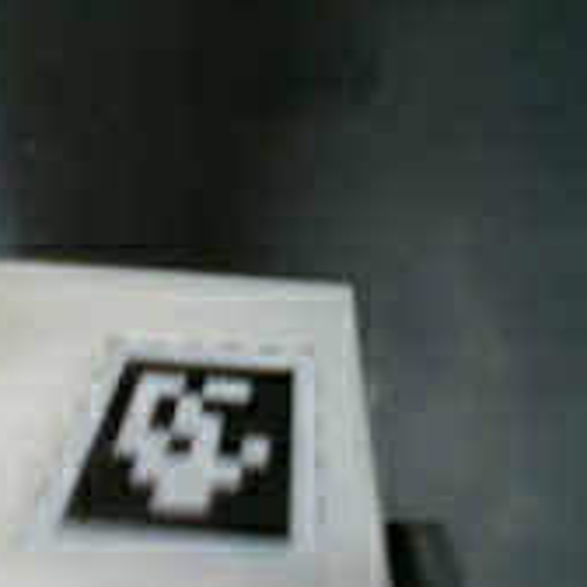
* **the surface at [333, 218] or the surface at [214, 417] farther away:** The surface at [333, 218].
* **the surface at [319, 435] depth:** 2.4 in.
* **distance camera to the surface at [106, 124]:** 4.8 in.
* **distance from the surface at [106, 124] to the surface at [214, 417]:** 3.0 in.
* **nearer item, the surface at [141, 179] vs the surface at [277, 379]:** The surface at [277, 379].
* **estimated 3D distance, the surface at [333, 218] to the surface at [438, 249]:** 1.0 in.
